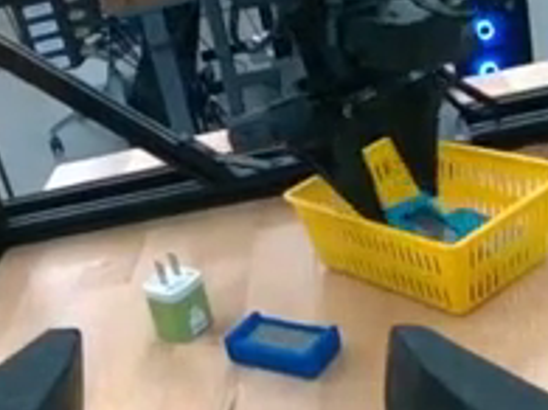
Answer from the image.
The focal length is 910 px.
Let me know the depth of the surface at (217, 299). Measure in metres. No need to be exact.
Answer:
0.64 metres.
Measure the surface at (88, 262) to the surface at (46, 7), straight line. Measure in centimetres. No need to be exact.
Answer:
156 centimetres.
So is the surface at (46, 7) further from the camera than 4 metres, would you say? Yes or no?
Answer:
No.
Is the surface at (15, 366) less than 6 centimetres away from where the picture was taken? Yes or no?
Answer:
No.
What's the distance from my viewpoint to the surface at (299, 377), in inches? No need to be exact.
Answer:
21 inches.
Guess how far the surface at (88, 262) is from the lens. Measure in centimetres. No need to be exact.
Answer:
75 centimetres.
